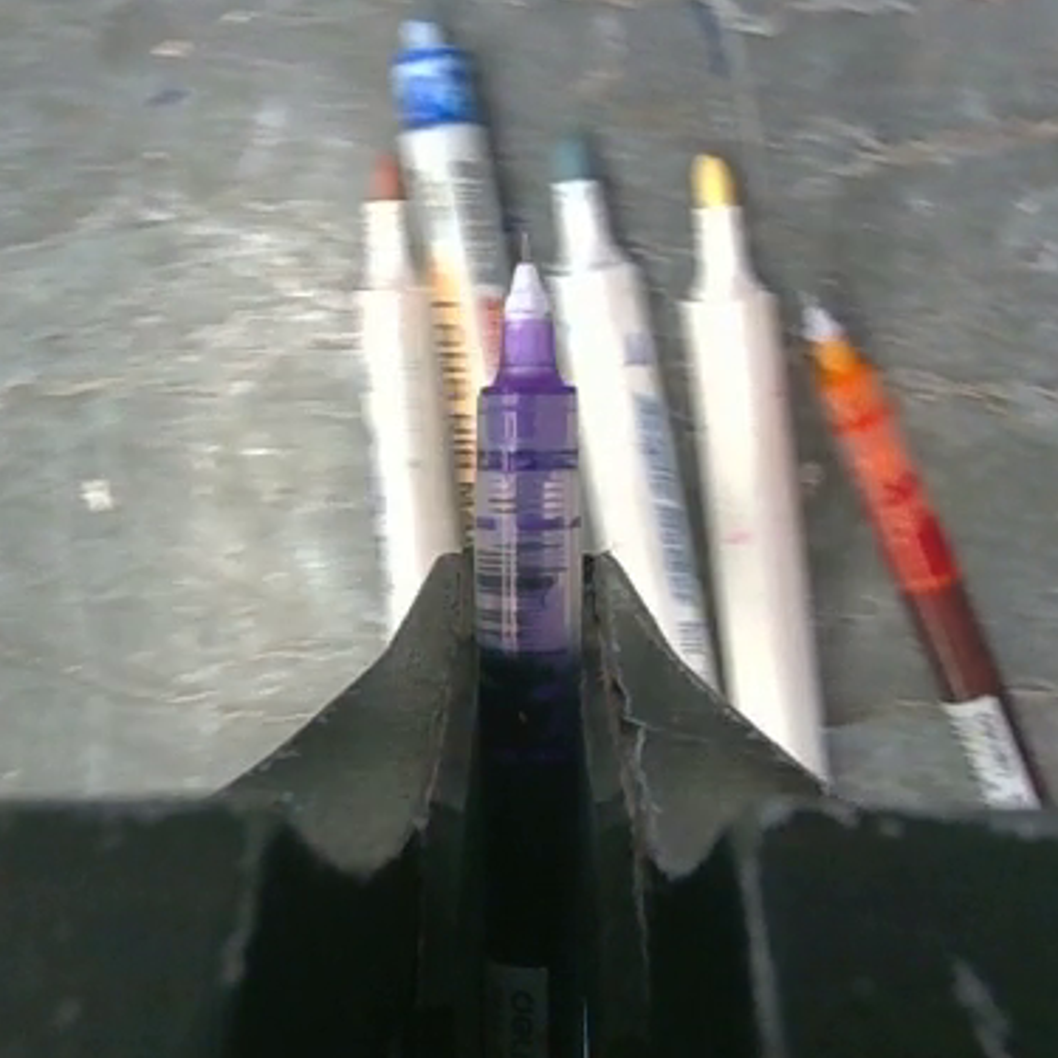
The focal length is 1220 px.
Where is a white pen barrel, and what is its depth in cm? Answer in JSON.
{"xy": [734, 323], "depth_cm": 18.1}
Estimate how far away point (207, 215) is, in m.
0.20
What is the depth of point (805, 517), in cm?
18.9
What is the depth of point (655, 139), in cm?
18.4
